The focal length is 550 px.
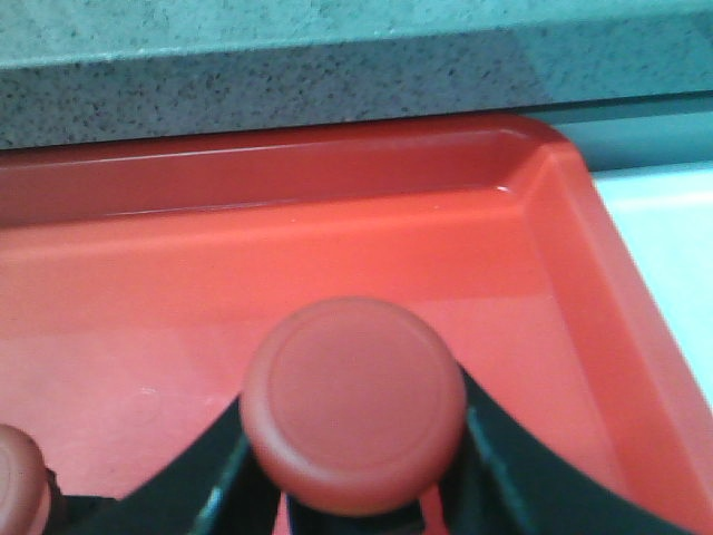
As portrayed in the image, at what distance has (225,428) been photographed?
87mm

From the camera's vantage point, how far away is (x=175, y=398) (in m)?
0.211

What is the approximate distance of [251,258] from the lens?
0.254 metres

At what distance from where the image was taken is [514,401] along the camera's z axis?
0.674 feet

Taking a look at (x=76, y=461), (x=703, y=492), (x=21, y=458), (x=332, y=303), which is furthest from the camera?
(x=76, y=461)

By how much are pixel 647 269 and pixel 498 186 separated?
0.250 feet

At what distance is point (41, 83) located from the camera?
0.215 m

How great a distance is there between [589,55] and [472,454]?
0.647ft

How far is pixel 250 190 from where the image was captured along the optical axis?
0.879ft

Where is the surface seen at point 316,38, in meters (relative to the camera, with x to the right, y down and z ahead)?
(-0.014, -0.082, 0.208)

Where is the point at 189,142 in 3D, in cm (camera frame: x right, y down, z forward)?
(-7.4, -5.1, 25.0)

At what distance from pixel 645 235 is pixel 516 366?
9.9cm

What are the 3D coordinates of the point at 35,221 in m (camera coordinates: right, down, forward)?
(-0.155, -0.016, 0.270)

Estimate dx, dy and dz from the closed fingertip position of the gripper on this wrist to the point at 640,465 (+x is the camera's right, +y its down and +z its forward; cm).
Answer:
(9.0, 3.7, 6.4)

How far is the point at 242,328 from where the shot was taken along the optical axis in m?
0.231

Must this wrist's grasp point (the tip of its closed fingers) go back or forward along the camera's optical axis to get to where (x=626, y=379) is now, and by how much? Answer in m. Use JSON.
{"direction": "forward", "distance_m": 0.073}

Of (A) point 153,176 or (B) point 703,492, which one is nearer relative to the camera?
(B) point 703,492

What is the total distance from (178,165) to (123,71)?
5.1cm

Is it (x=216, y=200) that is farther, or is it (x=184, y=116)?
(x=216, y=200)

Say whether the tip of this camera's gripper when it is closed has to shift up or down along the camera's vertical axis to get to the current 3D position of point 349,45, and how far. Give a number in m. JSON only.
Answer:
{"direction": "up", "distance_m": 0.113}

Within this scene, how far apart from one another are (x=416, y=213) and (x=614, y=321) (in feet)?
0.341

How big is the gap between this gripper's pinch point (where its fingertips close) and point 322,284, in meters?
0.129

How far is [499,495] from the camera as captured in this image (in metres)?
0.068

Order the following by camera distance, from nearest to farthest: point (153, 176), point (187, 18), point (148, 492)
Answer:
point (148, 492)
point (187, 18)
point (153, 176)

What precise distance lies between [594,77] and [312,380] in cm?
20.5

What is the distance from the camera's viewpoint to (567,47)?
0.220 metres

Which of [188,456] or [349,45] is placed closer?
[188,456]
